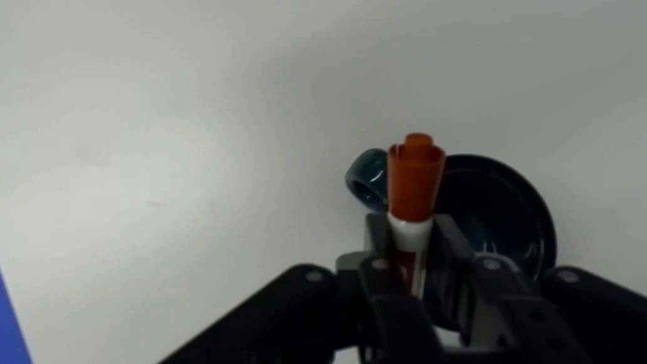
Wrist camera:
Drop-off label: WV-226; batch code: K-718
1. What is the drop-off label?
The drop-off label is WV-226.
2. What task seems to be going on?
The gripper seems to be holding a marker over a dark mug, perhaps to put it inside.
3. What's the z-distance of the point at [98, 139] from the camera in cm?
35.9 cm
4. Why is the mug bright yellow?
The mug isn't bright yellow; it is a dark blue-green.
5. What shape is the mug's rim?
The mug's rim is round.
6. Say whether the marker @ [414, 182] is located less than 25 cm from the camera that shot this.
yes
